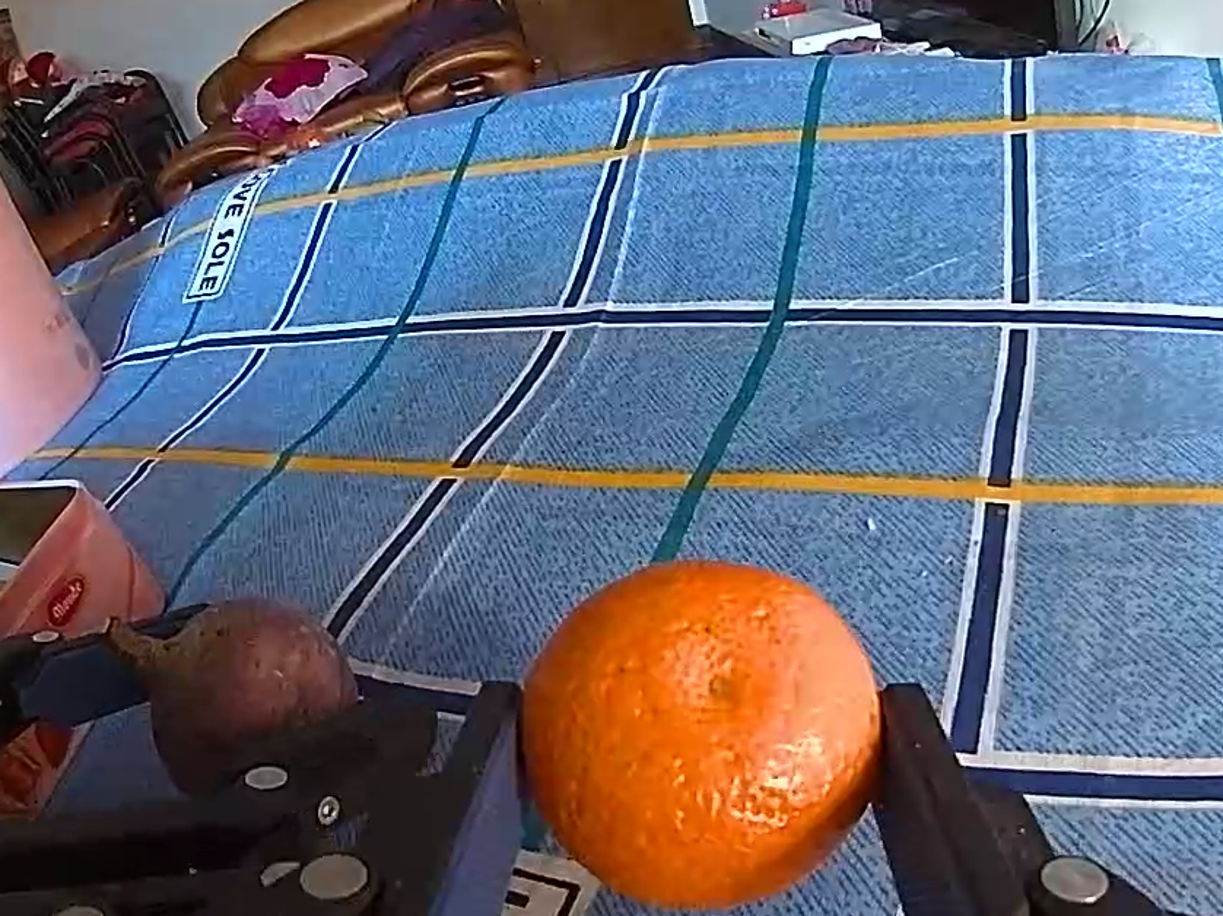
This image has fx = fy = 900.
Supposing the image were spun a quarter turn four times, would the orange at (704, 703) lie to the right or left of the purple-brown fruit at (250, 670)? Right.
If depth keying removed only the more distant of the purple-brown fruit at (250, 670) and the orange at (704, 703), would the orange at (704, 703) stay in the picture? Yes.
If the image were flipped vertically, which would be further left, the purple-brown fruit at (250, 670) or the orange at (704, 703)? The purple-brown fruit.
